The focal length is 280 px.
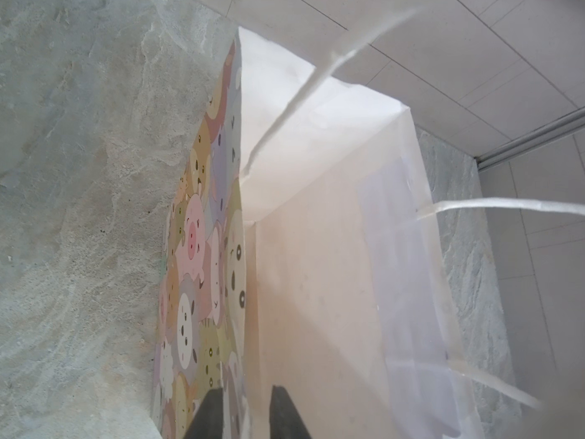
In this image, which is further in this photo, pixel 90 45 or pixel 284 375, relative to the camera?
pixel 90 45

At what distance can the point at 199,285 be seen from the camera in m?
0.153

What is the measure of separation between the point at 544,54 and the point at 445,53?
183 mm

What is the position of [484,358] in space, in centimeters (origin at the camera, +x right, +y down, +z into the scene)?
(40.0, 27.9, 65.0)

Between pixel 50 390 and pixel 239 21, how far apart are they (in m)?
0.586

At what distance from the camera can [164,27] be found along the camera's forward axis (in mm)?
426

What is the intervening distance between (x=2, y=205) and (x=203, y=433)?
338mm

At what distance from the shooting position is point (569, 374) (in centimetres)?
69.3

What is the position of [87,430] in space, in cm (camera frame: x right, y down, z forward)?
(-20.3, 19.5, 23.7)

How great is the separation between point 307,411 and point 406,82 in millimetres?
685

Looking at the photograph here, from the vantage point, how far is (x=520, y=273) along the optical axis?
821 mm

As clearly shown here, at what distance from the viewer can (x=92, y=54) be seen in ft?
1.143

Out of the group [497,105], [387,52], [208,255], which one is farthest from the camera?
[497,105]

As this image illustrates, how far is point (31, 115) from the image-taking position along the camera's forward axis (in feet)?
0.941

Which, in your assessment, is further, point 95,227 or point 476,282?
point 476,282

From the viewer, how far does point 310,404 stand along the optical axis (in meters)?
0.253

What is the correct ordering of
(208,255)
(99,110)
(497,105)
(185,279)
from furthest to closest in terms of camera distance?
(497,105), (99,110), (185,279), (208,255)

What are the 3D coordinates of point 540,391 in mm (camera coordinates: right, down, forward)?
(560, 371, 718)

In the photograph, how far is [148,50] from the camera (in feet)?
1.308

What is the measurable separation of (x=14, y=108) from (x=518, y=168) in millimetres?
1119

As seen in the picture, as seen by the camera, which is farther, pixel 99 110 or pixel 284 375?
pixel 99 110

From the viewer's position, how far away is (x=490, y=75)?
0.697 meters

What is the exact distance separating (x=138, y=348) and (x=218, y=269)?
24.5 centimetres
